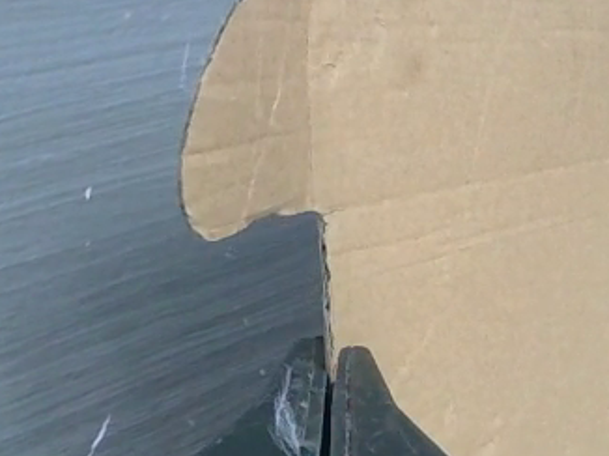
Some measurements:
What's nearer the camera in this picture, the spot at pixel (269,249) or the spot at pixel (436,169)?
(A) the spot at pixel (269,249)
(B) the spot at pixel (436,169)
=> B
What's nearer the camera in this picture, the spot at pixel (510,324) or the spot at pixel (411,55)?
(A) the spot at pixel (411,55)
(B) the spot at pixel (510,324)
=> A
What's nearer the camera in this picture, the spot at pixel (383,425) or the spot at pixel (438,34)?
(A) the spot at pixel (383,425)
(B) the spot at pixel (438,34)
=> A
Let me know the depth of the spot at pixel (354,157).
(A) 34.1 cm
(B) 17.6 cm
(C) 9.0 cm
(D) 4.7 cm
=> B
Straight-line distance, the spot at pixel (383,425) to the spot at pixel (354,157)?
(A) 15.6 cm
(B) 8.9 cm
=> B
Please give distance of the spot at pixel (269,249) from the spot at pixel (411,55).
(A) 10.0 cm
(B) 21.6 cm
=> B
